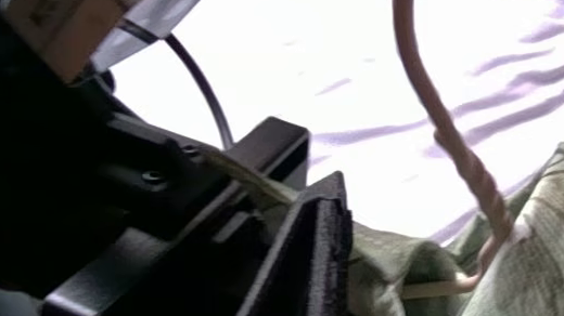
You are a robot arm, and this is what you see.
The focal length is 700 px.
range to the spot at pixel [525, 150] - 0.602 m
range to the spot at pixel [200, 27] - 0.766 m
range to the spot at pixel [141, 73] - 0.760 m
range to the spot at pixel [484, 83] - 0.643 m
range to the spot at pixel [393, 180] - 0.624 m
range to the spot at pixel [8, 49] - 0.193 m
